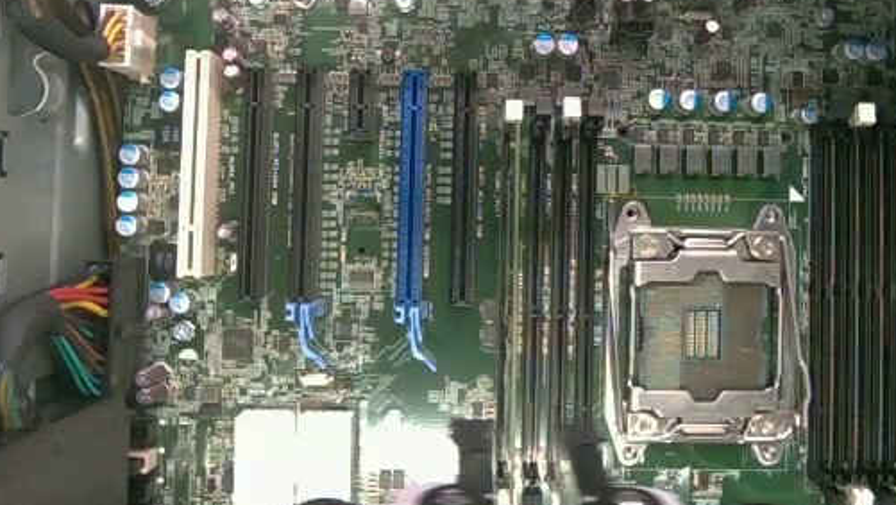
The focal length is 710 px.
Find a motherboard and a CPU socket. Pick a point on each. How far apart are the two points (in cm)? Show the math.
Motherboard: at (535, 199), depth ≈ 28.0 cm
CPU socket: at (705, 366), depth ≈ 27.8 cm
Gap across the image ≈ 9.4 cm
Depth gap = 28.0 - 27.8 = 0.2 cm
Straight-line distance = √(gap across the image² + depth gap²) = √(9.4² + 0.2²) = 9.4 cm
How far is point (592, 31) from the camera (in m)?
0.285
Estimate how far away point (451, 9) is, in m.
0.284
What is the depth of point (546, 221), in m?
0.280
